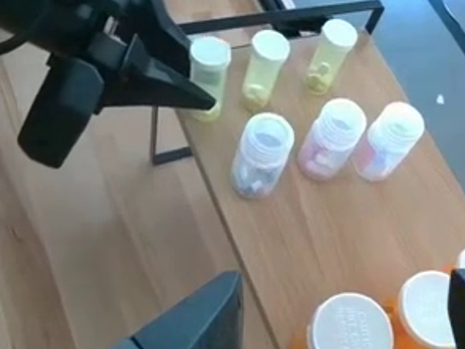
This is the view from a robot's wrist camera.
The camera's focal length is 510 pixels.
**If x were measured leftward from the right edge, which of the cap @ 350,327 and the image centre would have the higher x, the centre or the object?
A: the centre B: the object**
A: the centre

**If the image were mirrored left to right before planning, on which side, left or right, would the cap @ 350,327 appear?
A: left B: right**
A: left

